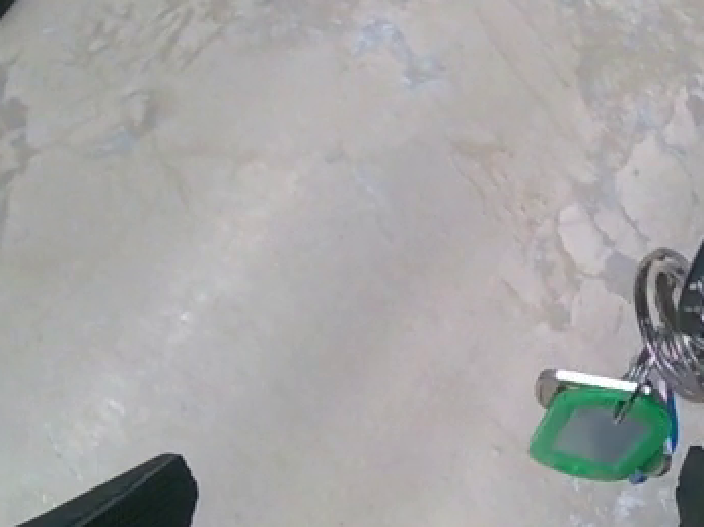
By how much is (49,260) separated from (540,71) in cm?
29.3

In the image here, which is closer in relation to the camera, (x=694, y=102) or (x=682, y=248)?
(x=682, y=248)

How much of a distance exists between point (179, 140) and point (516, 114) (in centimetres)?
19.0

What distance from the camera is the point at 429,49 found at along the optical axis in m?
0.529

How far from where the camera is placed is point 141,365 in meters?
0.446

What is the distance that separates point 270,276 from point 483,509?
0.162 m

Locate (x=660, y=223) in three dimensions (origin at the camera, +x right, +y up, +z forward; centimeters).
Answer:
(17.6, 2.3, 48.2)

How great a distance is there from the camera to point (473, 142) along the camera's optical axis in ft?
1.650

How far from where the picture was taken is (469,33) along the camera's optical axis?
21.10 inches

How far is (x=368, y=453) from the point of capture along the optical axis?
427 millimetres

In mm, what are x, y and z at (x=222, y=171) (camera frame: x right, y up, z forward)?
(-67, 49, 493)

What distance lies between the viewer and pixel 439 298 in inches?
18.17

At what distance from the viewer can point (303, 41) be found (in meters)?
0.530

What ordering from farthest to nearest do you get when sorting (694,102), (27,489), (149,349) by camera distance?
1. (694,102)
2. (149,349)
3. (27,489)

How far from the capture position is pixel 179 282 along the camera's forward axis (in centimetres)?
46.5

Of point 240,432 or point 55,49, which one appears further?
point 55,49

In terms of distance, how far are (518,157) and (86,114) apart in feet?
0.780

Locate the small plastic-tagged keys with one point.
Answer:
[605,436]

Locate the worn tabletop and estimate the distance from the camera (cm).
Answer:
[232, 232], 47.7 cm
